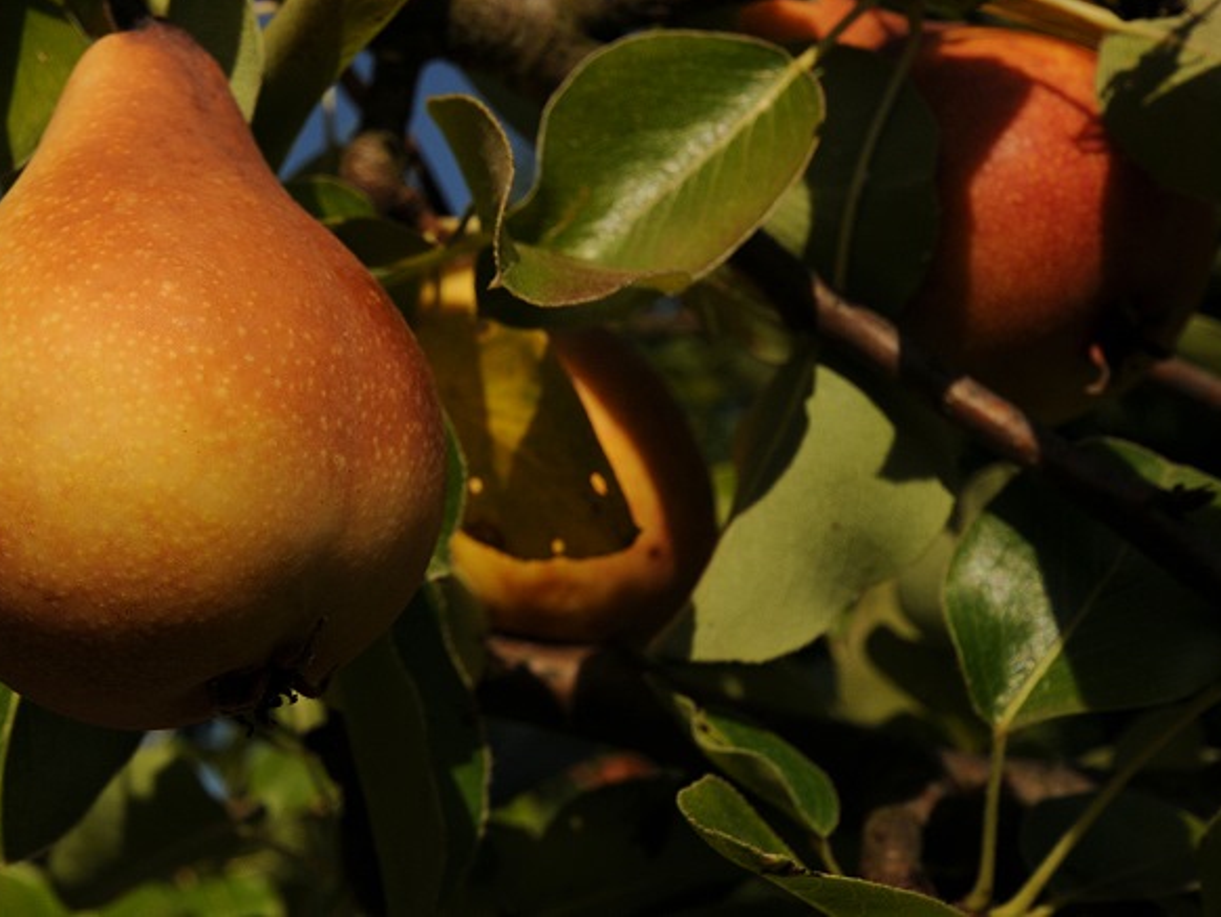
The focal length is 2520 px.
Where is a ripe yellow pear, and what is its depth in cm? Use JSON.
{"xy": [164, 414], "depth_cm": 30.2}
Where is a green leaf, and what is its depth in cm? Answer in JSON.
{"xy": [5, 32], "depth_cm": 38.0}
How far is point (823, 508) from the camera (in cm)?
41.8
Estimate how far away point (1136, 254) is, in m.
0.44
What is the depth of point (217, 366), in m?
0.30
